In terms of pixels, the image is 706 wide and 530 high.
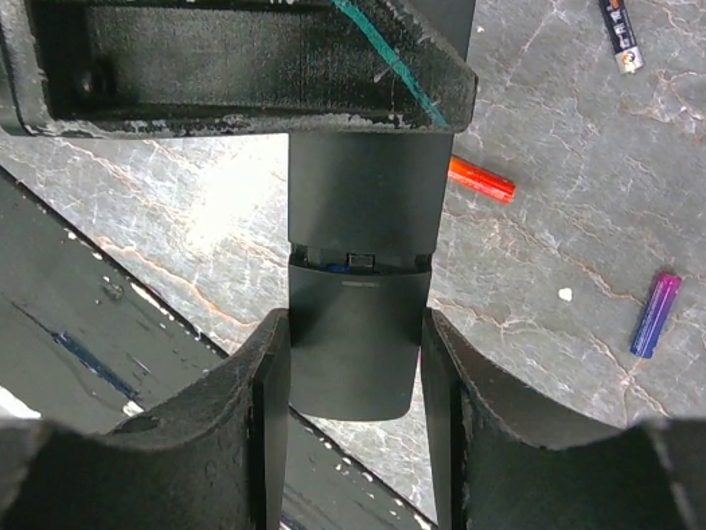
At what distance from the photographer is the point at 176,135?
0.098 meters

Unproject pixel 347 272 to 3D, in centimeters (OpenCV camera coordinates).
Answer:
(-0.1, 0.2, 13.4)

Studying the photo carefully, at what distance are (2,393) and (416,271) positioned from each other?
31.9 centimetres

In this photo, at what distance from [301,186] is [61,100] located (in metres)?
0.052

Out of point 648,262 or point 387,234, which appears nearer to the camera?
point 387,234

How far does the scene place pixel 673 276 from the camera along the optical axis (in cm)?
24.6

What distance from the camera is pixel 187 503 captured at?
0.175 ft

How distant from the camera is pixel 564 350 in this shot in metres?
0.270

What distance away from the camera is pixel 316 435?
306mm

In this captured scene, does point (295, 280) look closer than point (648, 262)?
Yes

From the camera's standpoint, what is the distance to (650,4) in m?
0.228

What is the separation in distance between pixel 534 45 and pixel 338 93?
17.6cm

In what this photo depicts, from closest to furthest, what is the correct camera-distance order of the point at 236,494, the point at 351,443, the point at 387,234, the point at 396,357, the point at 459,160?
1. the point at 236,494
2. the point at 387,234
3. the point at 396,357
4. the point at 459,160
5. the point at 351,443

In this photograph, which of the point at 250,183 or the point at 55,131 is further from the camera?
the point at 250,183

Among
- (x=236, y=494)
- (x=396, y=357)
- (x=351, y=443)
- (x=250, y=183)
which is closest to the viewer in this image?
(x=236, y=494)

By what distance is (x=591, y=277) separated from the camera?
260 millimetres

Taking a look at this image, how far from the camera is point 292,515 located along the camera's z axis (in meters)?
0.321

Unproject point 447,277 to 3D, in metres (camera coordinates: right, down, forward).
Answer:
(0.049, 0.007, 0.272)

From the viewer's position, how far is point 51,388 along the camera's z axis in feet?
1.073

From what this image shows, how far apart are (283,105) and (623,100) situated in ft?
0.652

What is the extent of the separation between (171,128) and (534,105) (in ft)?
0.649

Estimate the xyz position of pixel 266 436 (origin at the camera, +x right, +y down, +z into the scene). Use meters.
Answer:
(-0.015, 0.031, 0.094)
